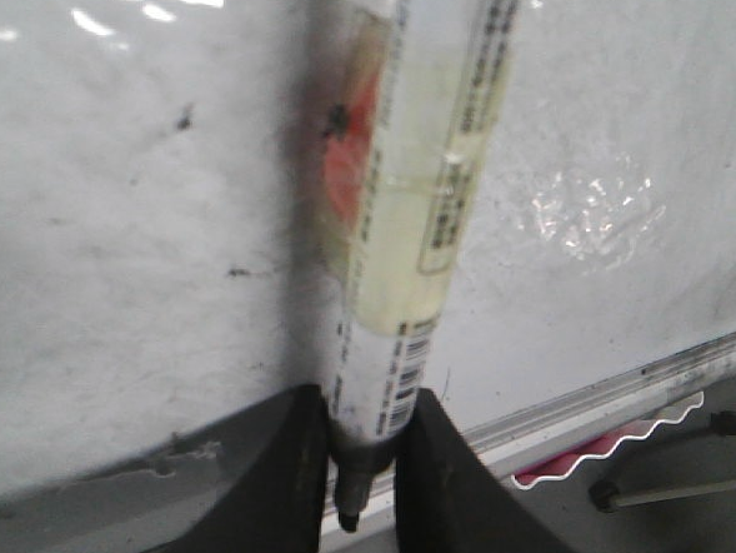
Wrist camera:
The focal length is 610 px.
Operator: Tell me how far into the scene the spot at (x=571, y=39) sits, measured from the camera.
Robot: 119 mm
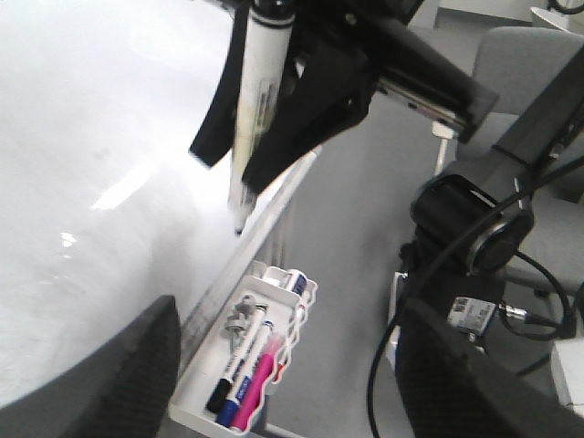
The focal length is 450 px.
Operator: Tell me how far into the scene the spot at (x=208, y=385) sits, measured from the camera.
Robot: 482 mm
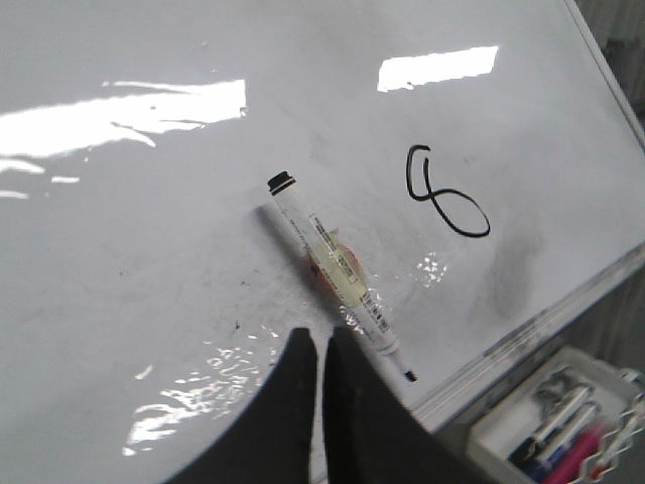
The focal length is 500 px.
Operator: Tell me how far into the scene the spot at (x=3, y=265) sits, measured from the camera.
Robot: 215 mm
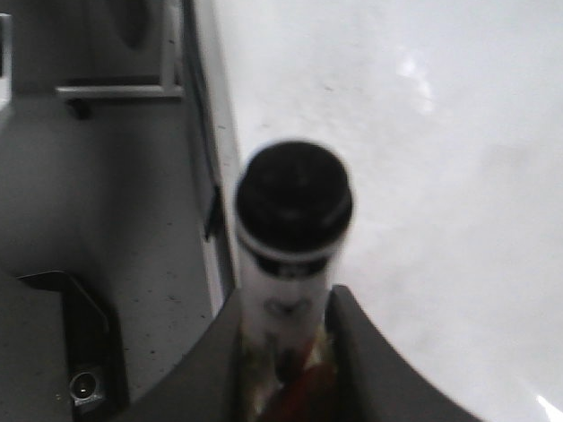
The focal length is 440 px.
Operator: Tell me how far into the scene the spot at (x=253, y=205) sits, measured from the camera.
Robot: 61 mm
